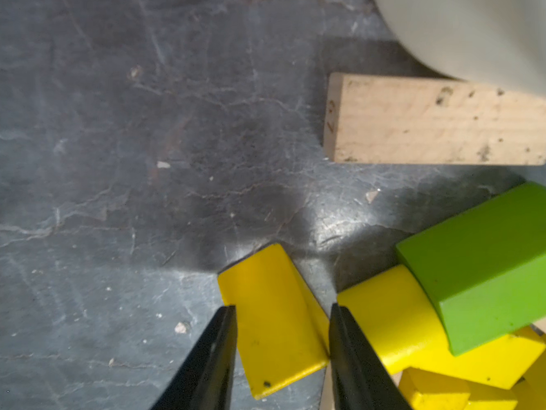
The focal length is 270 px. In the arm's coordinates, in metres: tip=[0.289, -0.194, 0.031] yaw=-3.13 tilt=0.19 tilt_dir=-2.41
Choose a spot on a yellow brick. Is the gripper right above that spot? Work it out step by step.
Yellow brick: at (266, 282)
Spot straight below the gripper: (279, 323)
Error right in the image ≈ -0.004 m
Error up in the image ≈ 0.010 m
Image right, in the arm's axes = (cos(yaw), sin(yaw)) = (cos(-3.13), sin(-3.13)) = (-1.000, -0.012)
Image up, in the arm's axes = (-sin(yaw), cos(yaw)) = (0.012, -1.000)
Move = error right · image right + error up · image up = -0.004 · (-1.000, -0.012) + 0.010 · (0.012, -1.000) = (0.004, -0.010) m
Target = tip + move = (0.289, -0.194) + (0.004, -0.010) = (0.293, -0.204) m
Length of the move = √(0.004² + (-0.010)²) = 0.011 m
Lined up (within 0.02 m)? 0.011 < 0.02, so yes
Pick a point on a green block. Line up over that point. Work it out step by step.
Green block: at (512, 261)
Spot straight below the gripper: (279, 323)
Error right in the image ≈ 0.073 m
Error up in the image ≈ 0.023 m
Image right, in the arm's axes = (cos(yaw), sin(yaw)) = (cos(-3.13), sin(-3.13)) = (-1.000, -0.012)
Image up, in the arm's axes = (-sin(yaw), cos(yaw)) = (0.012, -1.000)
Move = error right · image right + error up · image up = 0.073 · (-1.000, -0.012) + 0.023 · (0.012, -1.000) = (-0.073, -0.024) m
Target = tip + move = (0.289, -0.194) + (-0.073, -0.024) = (0.216, -0.218) m
Length of the move = √((-0.073)² + (-0.024)²) = 0.077 m
Lined up to begin with (within 0.02 m)? 0.077 ≥ 0.02, so no
